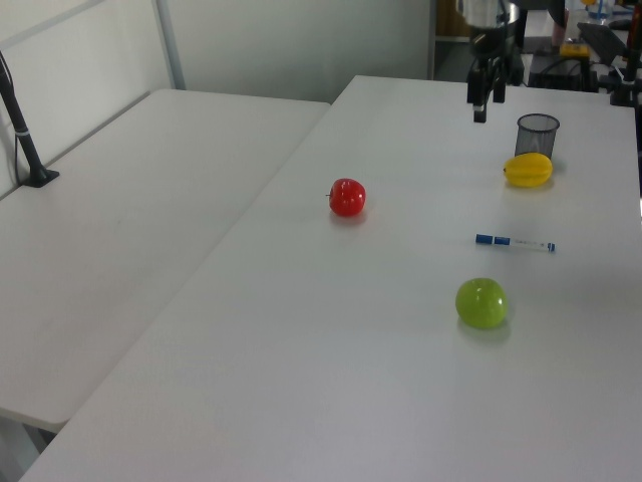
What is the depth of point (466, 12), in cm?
102.3
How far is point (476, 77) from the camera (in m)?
1.035
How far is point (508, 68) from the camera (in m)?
1.131
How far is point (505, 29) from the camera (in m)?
1.023
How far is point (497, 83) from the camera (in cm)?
114.2
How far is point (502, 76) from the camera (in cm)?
111.3
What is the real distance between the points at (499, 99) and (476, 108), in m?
0.103
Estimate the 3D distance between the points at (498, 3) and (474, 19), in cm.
4.5
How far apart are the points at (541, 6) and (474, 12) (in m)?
0.144
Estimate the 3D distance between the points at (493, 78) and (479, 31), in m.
0.084
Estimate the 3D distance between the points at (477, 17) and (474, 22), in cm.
1.1
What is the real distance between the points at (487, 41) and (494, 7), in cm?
5.9
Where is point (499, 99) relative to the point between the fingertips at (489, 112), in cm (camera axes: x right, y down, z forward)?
2.5, -2.9, 2.3
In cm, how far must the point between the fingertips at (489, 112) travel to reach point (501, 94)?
4.8
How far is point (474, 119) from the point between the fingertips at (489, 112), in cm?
5.7
